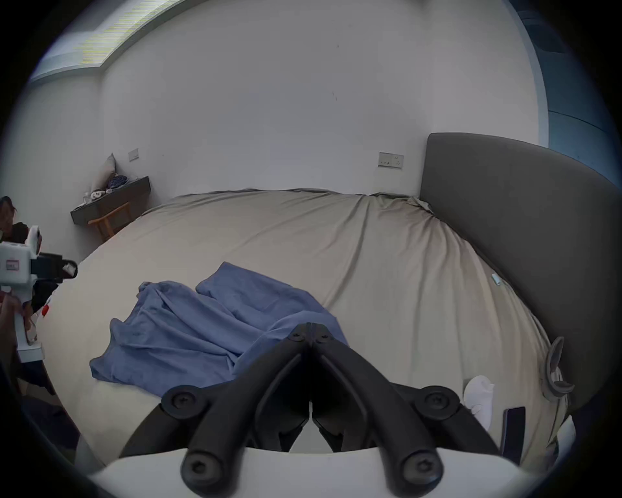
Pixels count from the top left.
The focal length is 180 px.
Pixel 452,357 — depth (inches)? 10.0 inches
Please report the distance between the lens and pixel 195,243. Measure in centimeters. 61.9 centimeters
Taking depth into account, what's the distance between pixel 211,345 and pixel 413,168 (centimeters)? 141.3 centimeters
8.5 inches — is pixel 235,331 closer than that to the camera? no
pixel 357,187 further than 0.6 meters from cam yes
